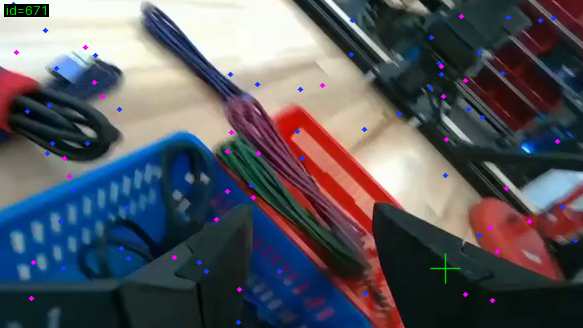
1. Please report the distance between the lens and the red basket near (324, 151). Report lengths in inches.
10.8
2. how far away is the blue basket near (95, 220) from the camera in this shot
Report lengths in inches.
6.3
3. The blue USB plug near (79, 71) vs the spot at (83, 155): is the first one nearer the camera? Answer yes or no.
no
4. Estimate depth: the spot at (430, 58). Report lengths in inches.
20.0
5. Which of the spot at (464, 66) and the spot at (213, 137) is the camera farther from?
spot at (464, 66)
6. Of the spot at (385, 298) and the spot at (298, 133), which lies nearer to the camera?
spot at (385, 298)
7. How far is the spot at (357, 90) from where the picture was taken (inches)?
20.0
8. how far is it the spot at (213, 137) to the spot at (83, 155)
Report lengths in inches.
4.7
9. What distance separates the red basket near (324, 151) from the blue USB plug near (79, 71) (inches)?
7.6
